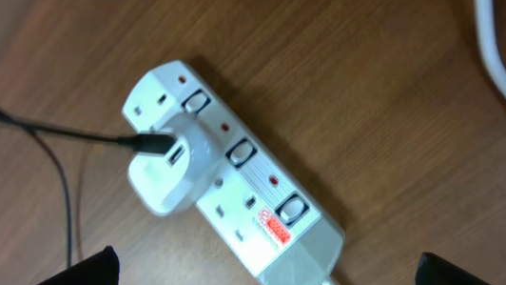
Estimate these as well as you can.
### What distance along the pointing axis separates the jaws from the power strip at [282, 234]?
9.7 cm

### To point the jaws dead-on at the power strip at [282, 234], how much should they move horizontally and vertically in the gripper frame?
1.0 cm to the right, 6.7 cm down

